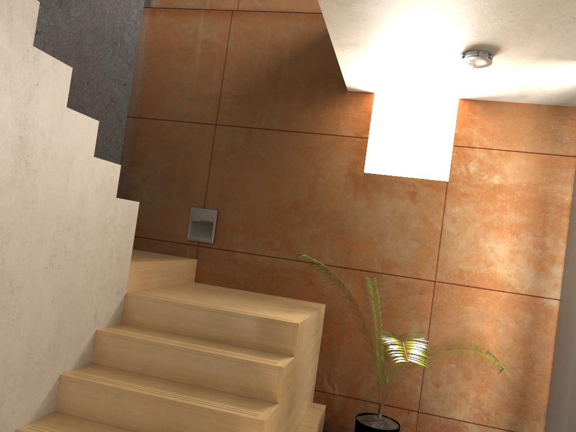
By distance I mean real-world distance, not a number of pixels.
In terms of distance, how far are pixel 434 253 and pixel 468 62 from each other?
4.41 ft

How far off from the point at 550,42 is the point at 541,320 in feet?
6.00

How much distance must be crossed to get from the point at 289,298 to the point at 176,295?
933 mm

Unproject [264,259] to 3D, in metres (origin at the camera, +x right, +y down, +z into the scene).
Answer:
(-0.18, 0.33, 3.80)

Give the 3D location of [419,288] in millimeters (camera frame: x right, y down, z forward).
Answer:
(935, 513, 3538)

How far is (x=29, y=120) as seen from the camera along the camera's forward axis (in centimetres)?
204

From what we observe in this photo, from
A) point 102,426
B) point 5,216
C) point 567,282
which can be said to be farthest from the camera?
point 567,282

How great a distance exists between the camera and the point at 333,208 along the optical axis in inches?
146

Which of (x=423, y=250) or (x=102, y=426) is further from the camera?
(x=423, y=250)

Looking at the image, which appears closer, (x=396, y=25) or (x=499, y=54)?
(x=396, y=25)

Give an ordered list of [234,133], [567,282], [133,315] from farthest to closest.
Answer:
[234,133]
[567,282]
[133,315]

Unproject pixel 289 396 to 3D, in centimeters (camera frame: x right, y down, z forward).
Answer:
(1, 98, 270)

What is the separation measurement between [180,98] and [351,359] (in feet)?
7.99

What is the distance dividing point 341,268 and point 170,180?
154cm

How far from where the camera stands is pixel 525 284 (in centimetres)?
339

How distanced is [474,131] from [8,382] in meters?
3.16

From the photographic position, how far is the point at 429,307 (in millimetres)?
3513

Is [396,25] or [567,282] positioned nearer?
[396,25]

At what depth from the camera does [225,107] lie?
3955mm

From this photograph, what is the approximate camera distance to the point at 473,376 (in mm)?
3421

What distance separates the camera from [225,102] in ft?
13.0

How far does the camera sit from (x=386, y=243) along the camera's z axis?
361cm

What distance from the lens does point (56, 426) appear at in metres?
2.28
